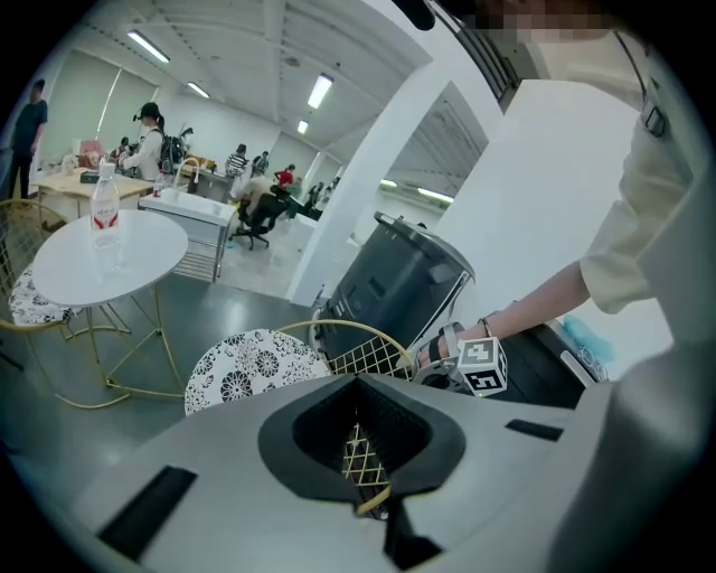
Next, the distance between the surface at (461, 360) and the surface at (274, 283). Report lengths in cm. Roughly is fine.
194 cm
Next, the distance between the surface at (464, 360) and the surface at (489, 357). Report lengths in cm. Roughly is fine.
4 cm
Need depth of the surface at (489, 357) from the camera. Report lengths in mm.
214 mm
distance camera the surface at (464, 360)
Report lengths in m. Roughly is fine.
0.23 m
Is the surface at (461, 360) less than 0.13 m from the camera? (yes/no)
No
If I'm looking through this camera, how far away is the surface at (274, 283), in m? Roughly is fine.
1.81 m
